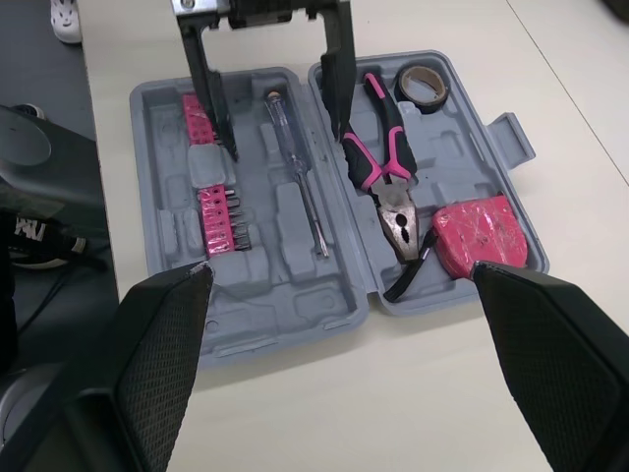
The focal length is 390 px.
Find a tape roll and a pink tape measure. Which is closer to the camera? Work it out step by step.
Tape roll: at (426, 85), depth ≈ 31.4 cm
Pink tape measure: at (484, 236), depth ≈ 25.0 cm
Depths: 25.0 < 31.4
Answer: pink tape measure
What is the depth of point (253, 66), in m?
0.30
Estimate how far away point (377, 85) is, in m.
0.29
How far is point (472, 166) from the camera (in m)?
0.28
